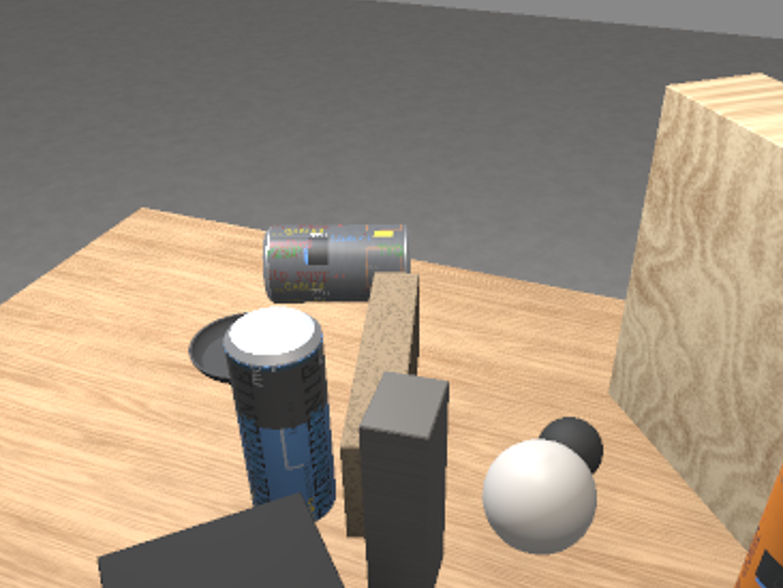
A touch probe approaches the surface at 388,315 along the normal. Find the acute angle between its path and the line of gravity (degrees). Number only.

0

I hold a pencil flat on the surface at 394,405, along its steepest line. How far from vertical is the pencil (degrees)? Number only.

90

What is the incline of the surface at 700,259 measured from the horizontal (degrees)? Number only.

90

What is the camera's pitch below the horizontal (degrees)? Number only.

33

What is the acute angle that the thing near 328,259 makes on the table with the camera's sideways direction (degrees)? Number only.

0

